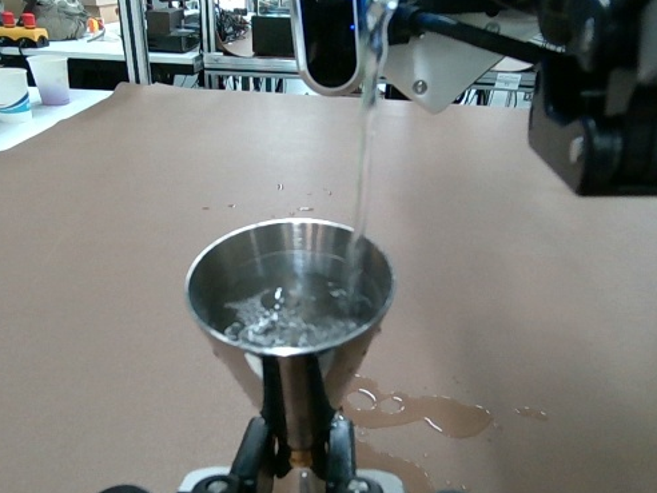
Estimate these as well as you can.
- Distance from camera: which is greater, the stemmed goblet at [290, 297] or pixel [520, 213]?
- Pixel [520, 213].
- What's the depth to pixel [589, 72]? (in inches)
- About 5.7 inches.
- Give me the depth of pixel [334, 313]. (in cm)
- About 12.6 centimetres.
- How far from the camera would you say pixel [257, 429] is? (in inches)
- About 6.0 inches.
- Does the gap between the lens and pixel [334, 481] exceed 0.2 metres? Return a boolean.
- False
